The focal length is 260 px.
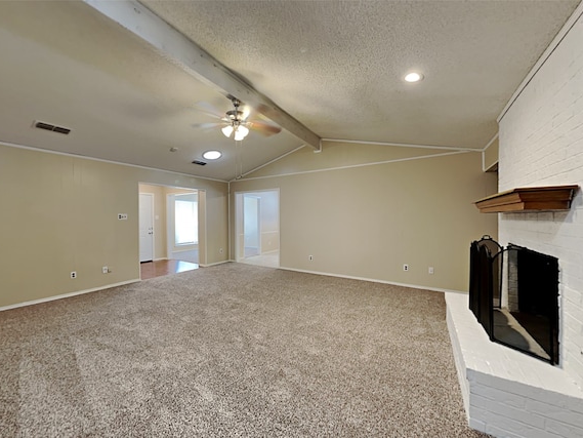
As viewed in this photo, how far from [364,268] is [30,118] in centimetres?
568

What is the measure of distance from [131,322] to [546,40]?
4609 millimetres

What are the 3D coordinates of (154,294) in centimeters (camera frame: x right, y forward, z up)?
(-234, 435, -128)

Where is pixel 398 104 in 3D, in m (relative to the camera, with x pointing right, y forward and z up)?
(1.19, 2.99, 1.29)

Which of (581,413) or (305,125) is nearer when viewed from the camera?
(581,413)

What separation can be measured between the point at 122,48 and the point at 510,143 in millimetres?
3789

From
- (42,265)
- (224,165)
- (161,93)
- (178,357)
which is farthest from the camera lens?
(224,165)

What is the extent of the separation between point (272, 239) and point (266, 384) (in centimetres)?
732

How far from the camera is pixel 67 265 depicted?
13.9 feet

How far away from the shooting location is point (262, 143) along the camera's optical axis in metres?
5.34

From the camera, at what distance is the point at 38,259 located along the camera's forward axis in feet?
12.9

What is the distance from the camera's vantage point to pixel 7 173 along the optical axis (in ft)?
11.8

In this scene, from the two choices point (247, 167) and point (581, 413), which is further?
point (247, 167)

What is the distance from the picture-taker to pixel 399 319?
3409 millimetres

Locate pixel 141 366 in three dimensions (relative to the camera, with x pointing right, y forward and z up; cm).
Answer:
(-132, 226, -130)

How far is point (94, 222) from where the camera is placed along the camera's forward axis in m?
4.58

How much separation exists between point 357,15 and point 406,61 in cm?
66

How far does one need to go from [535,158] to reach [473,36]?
1.08m

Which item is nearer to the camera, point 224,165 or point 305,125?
point 305,125

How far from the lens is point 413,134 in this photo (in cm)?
418

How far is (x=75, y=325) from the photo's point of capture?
121 inches

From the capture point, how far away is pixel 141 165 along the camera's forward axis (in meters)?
5.26

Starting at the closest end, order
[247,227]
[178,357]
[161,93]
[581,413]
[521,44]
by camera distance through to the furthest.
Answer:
[581,413] < [521,44] < [178,357] < [161,93] < [247,227]
